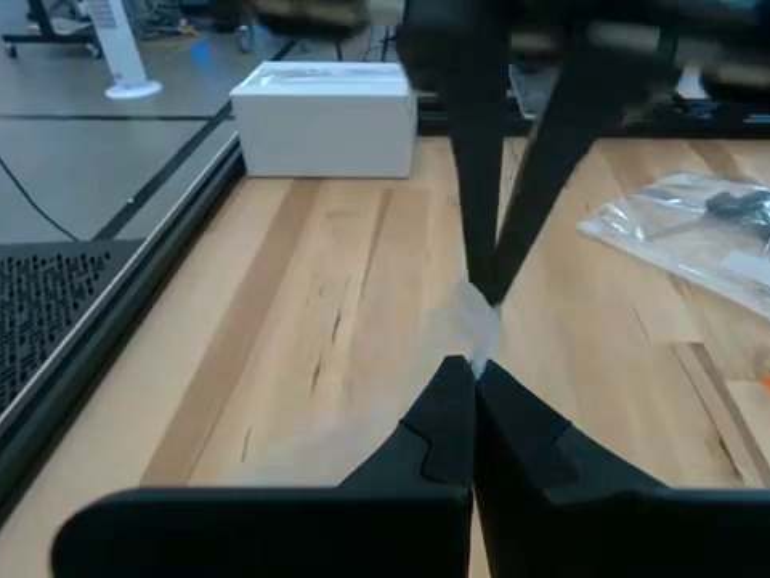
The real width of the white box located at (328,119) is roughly 11.1 centimetres.
